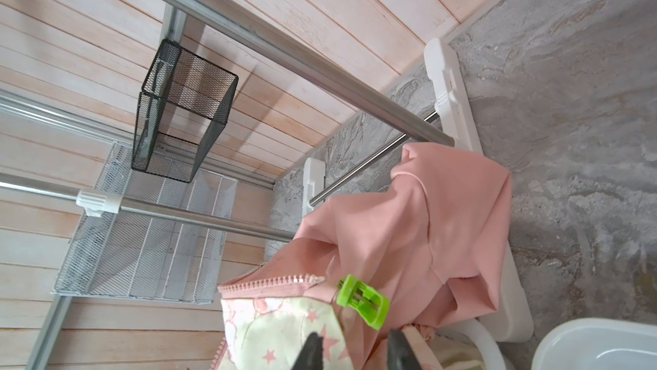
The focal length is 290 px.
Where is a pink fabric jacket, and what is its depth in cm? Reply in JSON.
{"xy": [418, 239], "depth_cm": 18.0}
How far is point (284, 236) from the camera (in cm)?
57.4
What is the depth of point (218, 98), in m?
0.628
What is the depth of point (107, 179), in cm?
65.8
